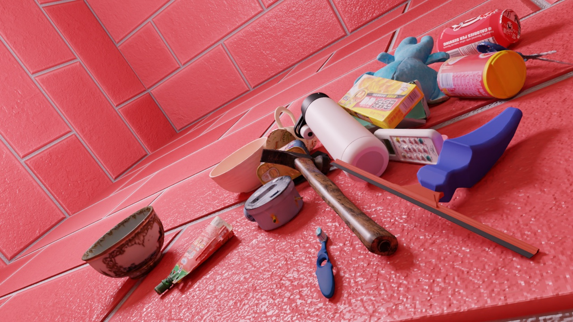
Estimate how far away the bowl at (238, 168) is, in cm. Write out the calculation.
Edges: (209, 175), (266, 138)
True size across the view ≈ 14.8 cm
Size in the image = √((266 − 209)² + (175 − 138)²) = 68 px
Focal length ≈ 410 px
Depth = focal length × true size / size in the image = 410 × 14.8 / 68 = 89.2 cm
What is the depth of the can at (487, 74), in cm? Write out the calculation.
Edges: (437, 82), (526, 70)
True size across the view ≈ 13.7 cm
Size in the image = √((526 − 437)² + (82 − 70)²) = 90 px
Depth = focal length × true size / size in the image = 410 × 13.7 / 90 = 62.4 cm
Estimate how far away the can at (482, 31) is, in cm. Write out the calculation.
Edges: (437, 42), (520, 23)
True size across the view ≈ 16.7 cm
Size in the image = √((520 − 437)² + (42 − 23)²) = 85 px
Depth = focal length × true size / size in the image = 410 × 16.7 / 85 = 80.6 cm
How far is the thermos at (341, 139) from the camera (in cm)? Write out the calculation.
Edges: (301, 108), (387, 164)
True size across the view ≈ 17.0 cm
Size in the image = √((387 − 301)² + (164 − 108)²) = 103 px
Depth = focal length × true size / size in the image = 410 × 17.0 / 103 = 67.7 cm
